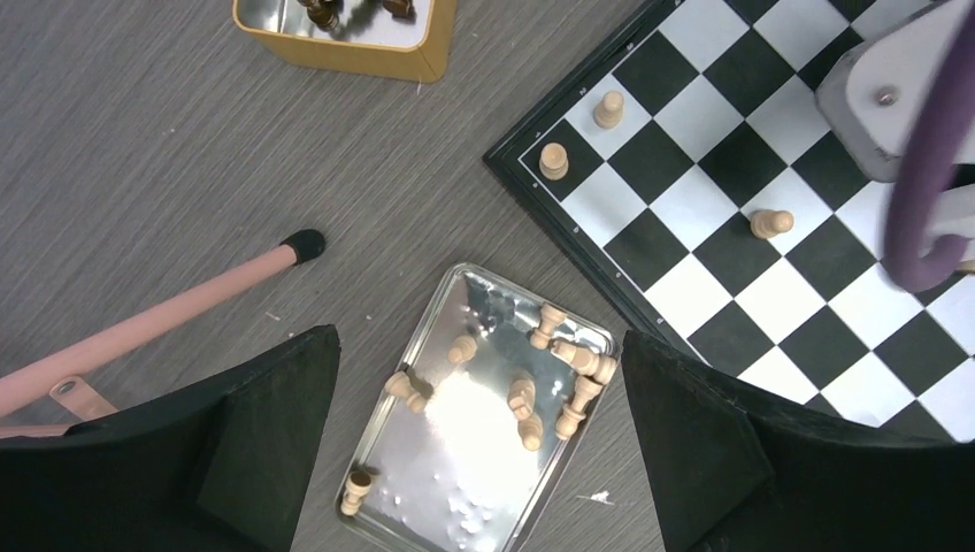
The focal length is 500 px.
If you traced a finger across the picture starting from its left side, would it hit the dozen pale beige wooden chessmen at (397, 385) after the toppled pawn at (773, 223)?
No.
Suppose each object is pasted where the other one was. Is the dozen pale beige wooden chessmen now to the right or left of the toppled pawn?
Right.
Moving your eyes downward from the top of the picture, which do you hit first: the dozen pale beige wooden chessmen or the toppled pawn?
The toppled pawn.
